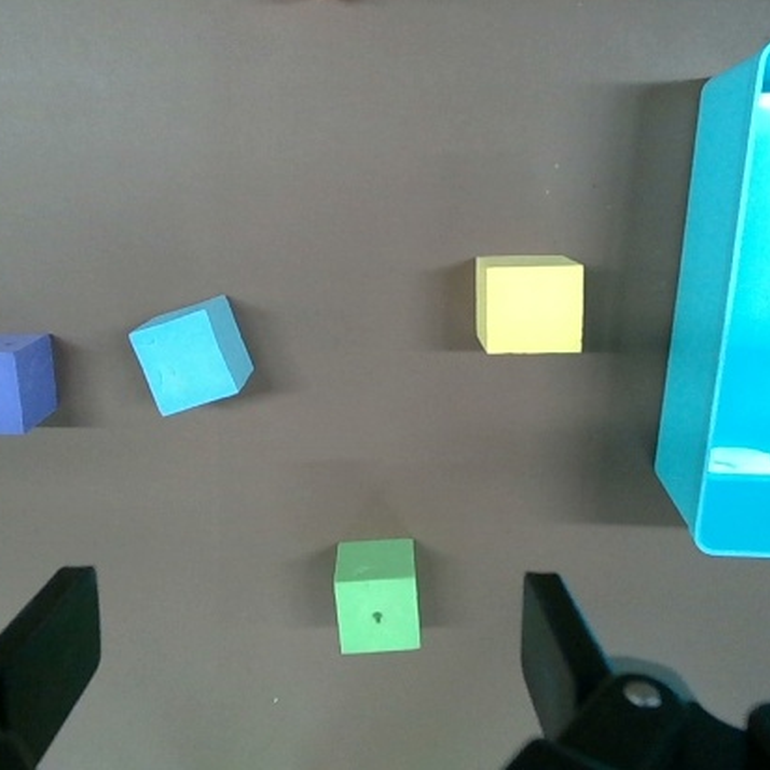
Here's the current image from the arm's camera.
Which side of the blue block at pixel [192, 351], left or right, should a spoon go if it must sit between the blue block at pixel [192, 351] and the green cube at pixel [373, 569] in the picture?
Right.
Quick one: tapping the green cube at pixel [373, 569] to move it farther from the blue block at pixel [192, 351]. left or right side, as seen in the image?
Left.
Which of the green cube at pixel [373, 569] or the blue block at pixel [192, 351] has the larger y coordinate if y increases downward in the image?
The green cube.
